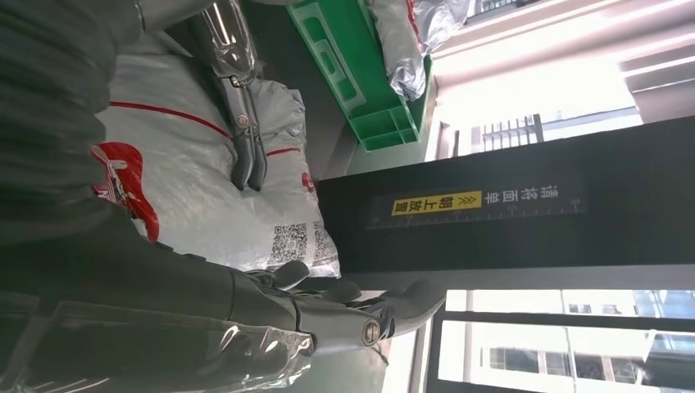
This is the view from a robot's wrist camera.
**Estimate depth: the surface at (349, 361). I need it in millimetres. Reply in plain English.**
508 millimetres from the camera.

**distance the surface at (392, 17) and the surface at (349, 361)
I need it in millimetres. Reply in plain English.**
About 470 millimetres apart.

**From the camera, how far is the surface at (392, 17)? I need it in millimetres. Reply in plain English.**
That's 439 millimetres.

